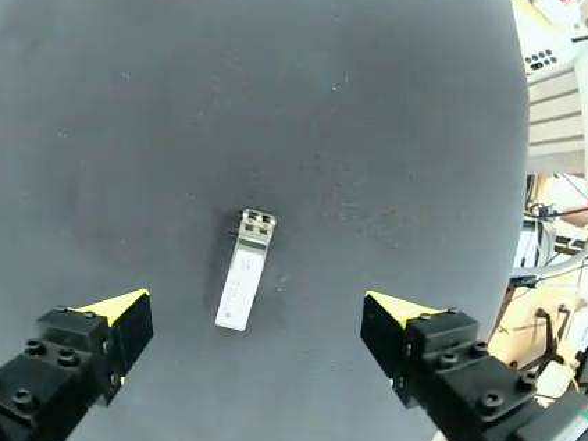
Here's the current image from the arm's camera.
(1) Check whether the distance from the camera to the module at pixel x=242, y=273 exceeds 0.1 meters. Reply YES or NO.
Solution: YES.
(2) Check whether the distance from the camera to point x=109, y=241 exceeds 0.057 meters. Reply YES or NO.
Solution: YES.
(3) Check whether the distance from the camera to point x=134, y=373 exceeds 0.2 meters. Reply YES or NO.
Solution: NO.
(4) Check whether the distance from the camera to point x=412, y=25 exceeds 0.07 meters. Reply YES or NO.
Solution: YES.
